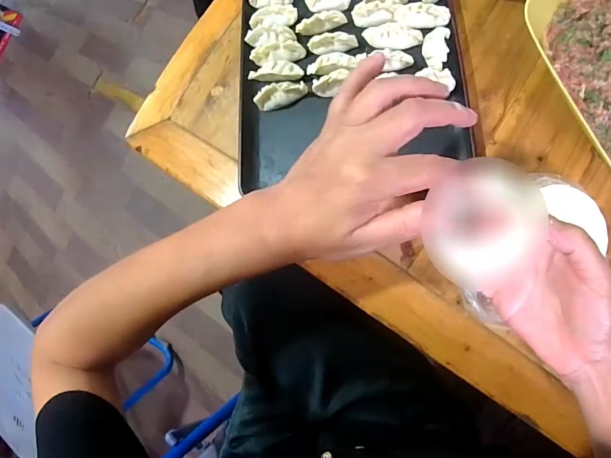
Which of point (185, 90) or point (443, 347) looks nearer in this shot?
point (443, 347)

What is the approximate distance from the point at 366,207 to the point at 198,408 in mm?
1111

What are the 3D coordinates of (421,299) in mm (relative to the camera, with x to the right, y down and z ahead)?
(106, 64, 380)

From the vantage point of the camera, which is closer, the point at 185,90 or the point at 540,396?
the point at 540,396

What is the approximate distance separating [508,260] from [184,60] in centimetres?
42.4

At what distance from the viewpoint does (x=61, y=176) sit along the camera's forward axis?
137.3cm

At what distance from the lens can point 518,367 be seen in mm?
349

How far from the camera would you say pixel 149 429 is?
48.38 inches

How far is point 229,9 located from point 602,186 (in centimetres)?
45.4

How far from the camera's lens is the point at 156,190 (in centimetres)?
120.7

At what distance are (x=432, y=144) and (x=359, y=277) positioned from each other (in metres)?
0.142

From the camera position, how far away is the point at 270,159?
0.430 m

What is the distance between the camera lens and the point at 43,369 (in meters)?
0.275

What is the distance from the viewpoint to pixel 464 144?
368 mm

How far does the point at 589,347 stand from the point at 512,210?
10.7 cm

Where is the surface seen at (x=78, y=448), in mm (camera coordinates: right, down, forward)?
(-162, 146, 238)

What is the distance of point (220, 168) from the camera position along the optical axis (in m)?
0.453

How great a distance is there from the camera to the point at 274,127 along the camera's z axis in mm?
433

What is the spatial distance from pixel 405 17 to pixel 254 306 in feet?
1.092

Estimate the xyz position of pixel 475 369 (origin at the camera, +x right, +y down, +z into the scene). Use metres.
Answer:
(0.159, 0.129, 0.361)
